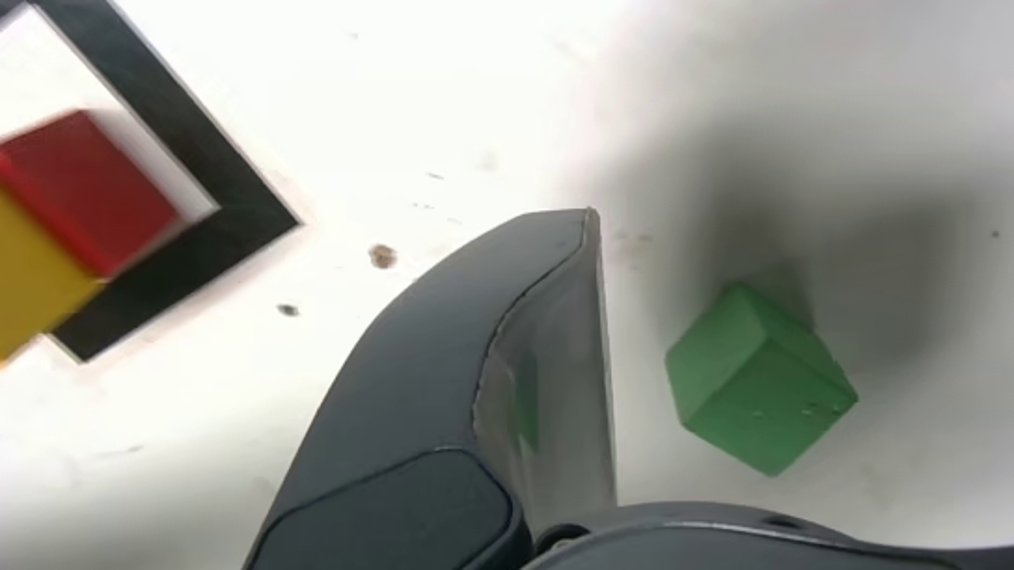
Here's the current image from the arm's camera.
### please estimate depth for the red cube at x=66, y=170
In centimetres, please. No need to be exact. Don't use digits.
nineteen centimetres

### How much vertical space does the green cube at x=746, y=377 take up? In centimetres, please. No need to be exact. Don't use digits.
four centimetres

